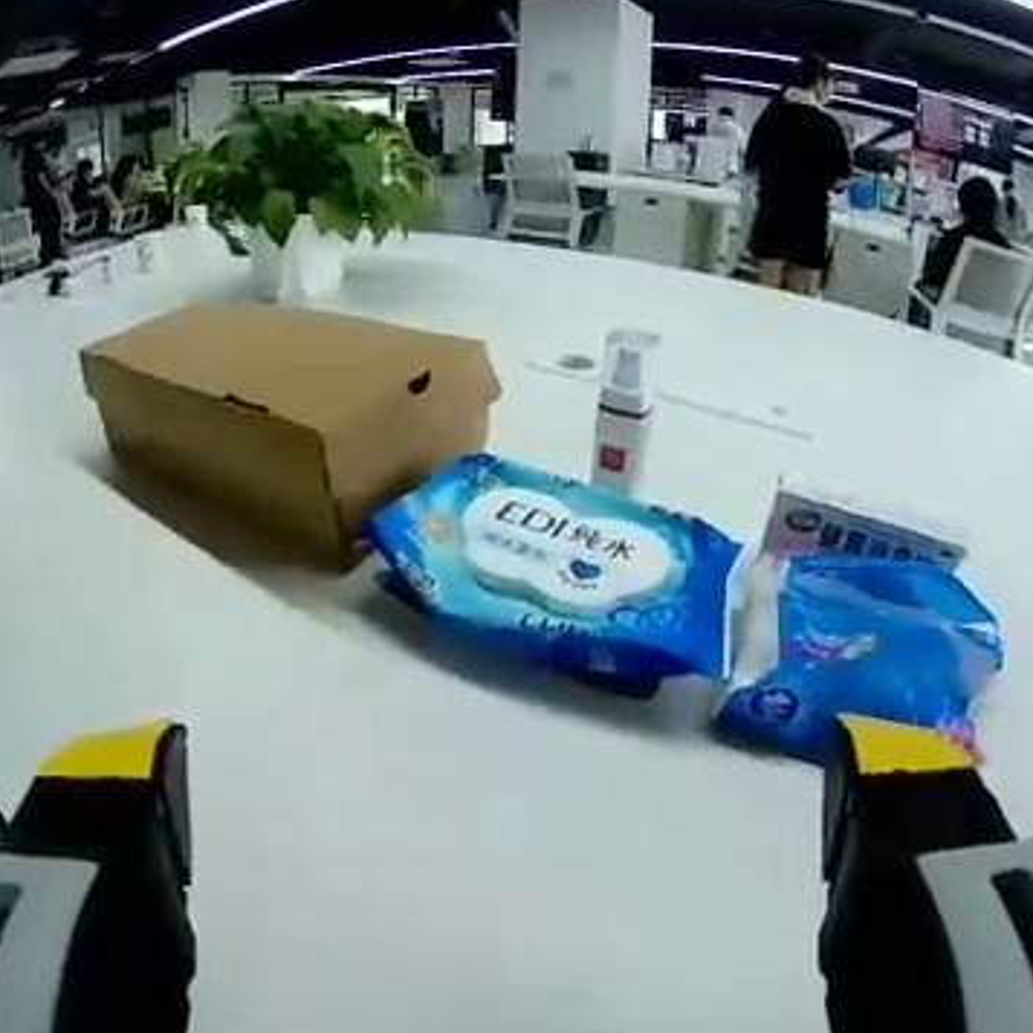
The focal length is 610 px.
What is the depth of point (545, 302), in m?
0.816
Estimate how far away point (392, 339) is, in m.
0.392
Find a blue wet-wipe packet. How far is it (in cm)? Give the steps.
Pixel: (594, 583)
Opposite edges: (374, 516), (729, 623)
Size in pixels = √((729 - 374)² + (623 - 516)²) = 371 px
True size ≈ 17.7 cm
Depth = focal length · true size / size in pixels = 610 · 17.7 / 371 = 29.1 cm
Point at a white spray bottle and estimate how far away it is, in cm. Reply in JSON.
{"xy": [626, 403], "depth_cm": 33.0}
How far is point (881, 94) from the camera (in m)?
4.363
